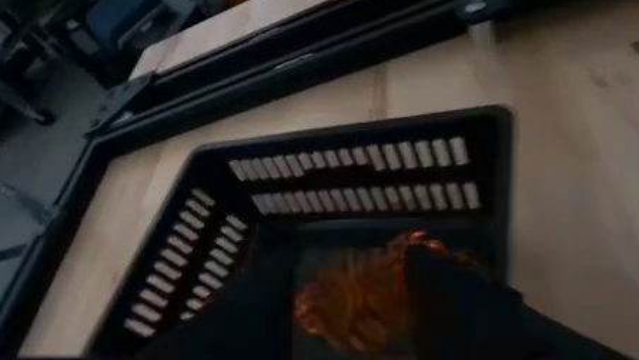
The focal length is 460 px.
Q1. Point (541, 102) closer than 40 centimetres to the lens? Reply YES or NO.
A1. YES.

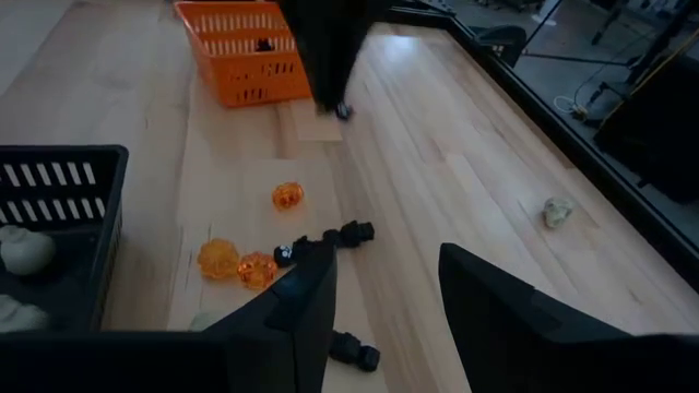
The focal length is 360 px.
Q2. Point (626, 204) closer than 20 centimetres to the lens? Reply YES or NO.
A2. NO.

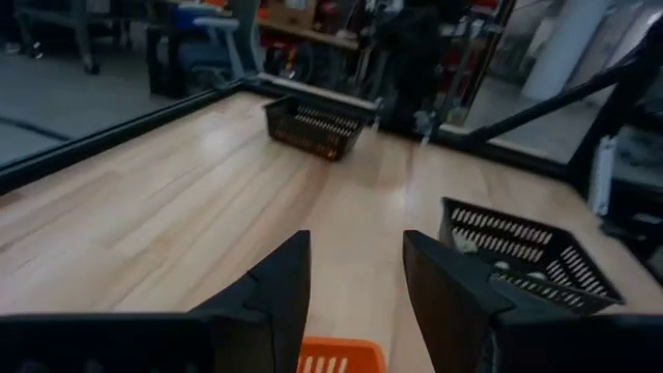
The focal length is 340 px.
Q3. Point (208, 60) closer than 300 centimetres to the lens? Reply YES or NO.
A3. YES.

